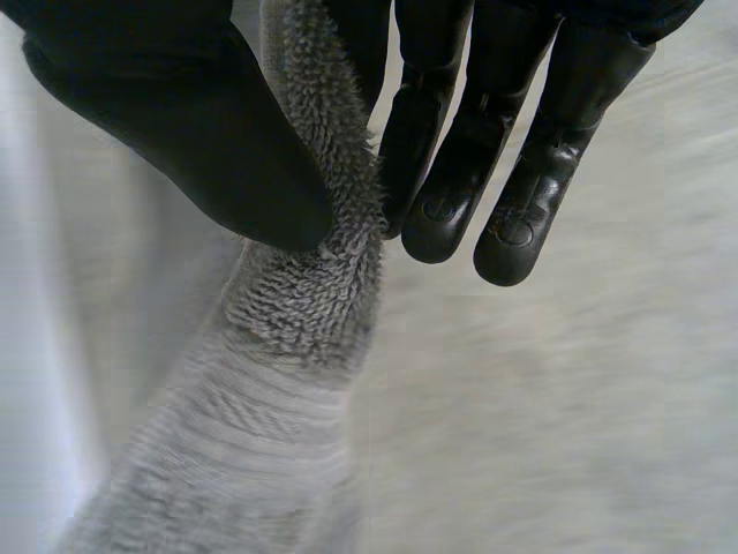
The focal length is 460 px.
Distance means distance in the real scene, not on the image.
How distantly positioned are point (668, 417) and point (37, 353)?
0.790 metres

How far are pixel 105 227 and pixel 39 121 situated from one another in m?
0.209

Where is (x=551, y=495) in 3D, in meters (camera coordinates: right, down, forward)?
(0.223, 0.266, 0.538)

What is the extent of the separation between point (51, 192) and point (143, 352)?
28.0cm

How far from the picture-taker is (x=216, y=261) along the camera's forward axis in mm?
619

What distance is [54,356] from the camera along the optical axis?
59.4 centimetres

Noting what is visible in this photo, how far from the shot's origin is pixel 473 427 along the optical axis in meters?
0.558

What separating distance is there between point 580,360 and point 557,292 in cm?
8.9

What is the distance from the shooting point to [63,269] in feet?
2.045

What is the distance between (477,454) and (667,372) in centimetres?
25.4

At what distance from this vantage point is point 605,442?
1.792 ft

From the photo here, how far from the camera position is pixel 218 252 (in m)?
0.622

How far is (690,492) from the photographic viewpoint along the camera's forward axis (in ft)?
1.740

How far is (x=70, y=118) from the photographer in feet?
2.212

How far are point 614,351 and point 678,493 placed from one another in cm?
17.6

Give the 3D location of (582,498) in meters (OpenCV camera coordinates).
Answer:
(0.260, 0.268, 0.536)

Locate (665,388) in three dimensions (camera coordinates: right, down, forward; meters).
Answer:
(0.368, 0.141, 0.550)

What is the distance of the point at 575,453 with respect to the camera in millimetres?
546
